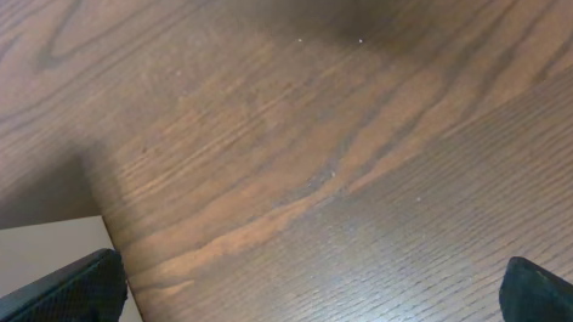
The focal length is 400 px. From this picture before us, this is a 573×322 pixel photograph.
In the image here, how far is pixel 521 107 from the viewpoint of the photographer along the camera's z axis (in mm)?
245

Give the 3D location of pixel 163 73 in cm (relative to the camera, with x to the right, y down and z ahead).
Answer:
(-10.3, -7.4, 33.2)

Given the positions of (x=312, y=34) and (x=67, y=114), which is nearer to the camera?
(x=312, y=34)

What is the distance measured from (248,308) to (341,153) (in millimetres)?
135

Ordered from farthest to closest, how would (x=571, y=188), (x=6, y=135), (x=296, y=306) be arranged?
(x=6, y=135), (x=296, y=306), (x=571, y=188)

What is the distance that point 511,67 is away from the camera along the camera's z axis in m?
0.25

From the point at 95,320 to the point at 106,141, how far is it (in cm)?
28.7

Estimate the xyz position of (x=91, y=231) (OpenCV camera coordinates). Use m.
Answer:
(-0.157, 0.057, 0.330)

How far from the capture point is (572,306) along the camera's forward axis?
0.222 feet

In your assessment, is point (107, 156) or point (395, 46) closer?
point (395, 46)

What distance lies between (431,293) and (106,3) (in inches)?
14.09

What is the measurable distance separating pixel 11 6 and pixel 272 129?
303 millimetres

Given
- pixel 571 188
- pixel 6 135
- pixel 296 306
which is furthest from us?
pixel 6 135

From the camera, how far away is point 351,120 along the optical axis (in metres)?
0.28

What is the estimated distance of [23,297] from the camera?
2.81 inches

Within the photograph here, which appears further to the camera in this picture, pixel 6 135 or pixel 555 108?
pixel 6 135

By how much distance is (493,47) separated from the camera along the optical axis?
252 mm

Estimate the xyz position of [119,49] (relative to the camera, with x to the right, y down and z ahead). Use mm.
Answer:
(-145, -98, 347)

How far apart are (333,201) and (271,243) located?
5.7cm

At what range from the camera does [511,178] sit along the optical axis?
9.70 inches

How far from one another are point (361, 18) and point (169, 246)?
231 millimetres

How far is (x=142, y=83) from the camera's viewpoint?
13.32 inches

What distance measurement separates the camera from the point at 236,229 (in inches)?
12.06
